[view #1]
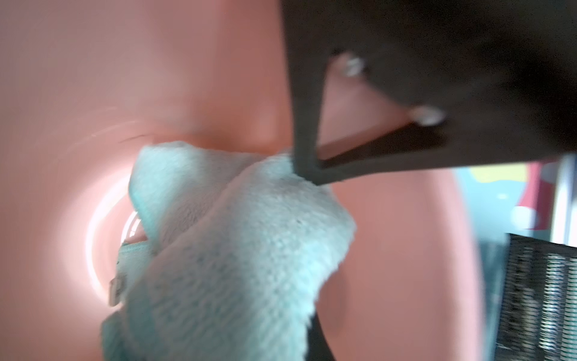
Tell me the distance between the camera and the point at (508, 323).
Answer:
34.0 centimetres.
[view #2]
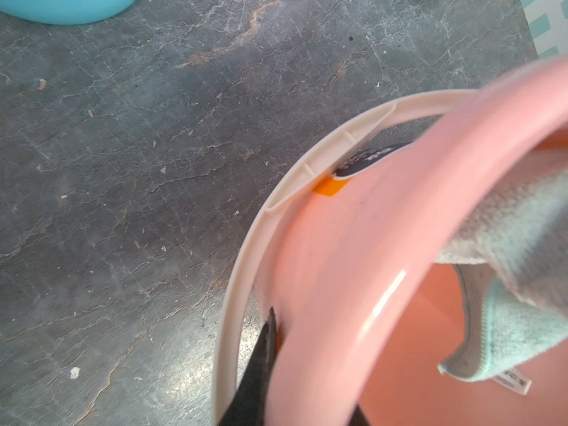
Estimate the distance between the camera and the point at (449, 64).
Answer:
34.6 centimetres.
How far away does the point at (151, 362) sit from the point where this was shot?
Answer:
21.3 centimetres.
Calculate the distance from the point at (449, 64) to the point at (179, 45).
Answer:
37.6 centimetres.
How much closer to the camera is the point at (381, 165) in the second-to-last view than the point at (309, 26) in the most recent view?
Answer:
21.4 centimetres.
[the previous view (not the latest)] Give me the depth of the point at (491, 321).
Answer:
35.6 centimetres.
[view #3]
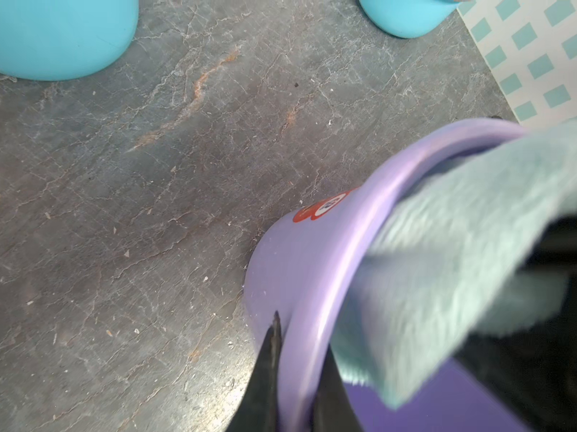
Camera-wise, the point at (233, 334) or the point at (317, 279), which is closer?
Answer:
The point at (317, 279).
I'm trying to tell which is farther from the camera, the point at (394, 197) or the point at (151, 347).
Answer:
The point at (151, 347).
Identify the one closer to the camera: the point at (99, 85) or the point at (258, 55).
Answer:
The point at (99, 85).
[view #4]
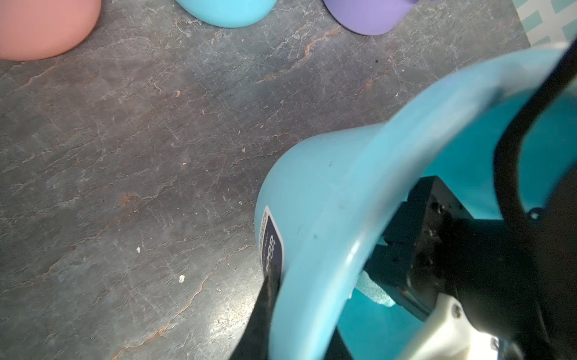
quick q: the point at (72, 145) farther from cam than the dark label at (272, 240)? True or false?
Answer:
True.
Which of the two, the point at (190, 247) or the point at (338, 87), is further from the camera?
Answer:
The point at (338, 87).
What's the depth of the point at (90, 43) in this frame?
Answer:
25.9 centimetres.
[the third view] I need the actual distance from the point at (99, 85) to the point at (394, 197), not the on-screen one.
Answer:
31.7 centimetres.
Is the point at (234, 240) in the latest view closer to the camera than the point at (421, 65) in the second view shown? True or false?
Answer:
True.
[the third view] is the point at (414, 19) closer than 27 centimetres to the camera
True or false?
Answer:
False.
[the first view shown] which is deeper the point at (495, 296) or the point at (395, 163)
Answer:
The point at (495, 296).
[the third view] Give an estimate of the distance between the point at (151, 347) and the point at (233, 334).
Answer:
7.5 centimetres.
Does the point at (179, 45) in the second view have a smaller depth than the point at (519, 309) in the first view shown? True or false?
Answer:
True.
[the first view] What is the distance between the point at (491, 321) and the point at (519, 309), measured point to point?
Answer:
4.7 centimetres.
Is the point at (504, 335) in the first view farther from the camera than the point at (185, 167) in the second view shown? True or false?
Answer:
True.
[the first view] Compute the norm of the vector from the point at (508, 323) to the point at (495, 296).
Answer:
3.8 centimetres.
